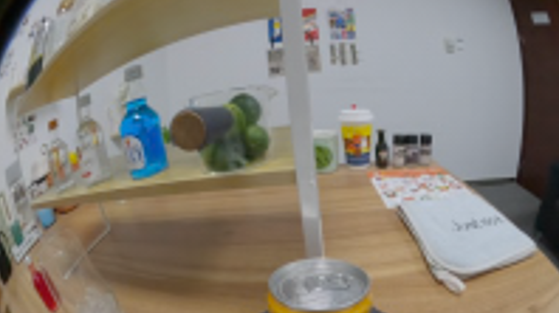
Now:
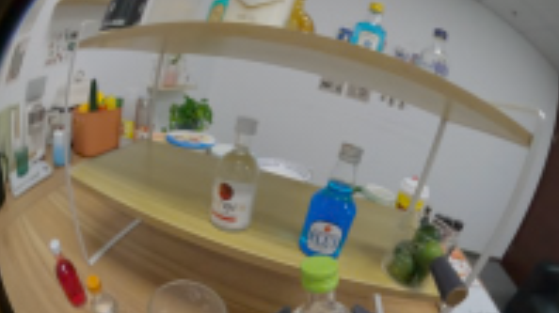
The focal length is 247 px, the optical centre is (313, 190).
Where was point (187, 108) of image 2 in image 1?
hidden
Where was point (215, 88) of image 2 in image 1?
hidden
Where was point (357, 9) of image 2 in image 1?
out of view
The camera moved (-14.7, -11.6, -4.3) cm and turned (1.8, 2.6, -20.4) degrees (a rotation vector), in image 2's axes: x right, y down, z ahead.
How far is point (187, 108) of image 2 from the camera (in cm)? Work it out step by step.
In image 1: hidden, so can't triangulate
Estimated depth ≈ 125.9 cm
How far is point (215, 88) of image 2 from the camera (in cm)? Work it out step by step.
In image 1: hidden, so can't triangulate
Estimated depth ≈ 189.1 cm
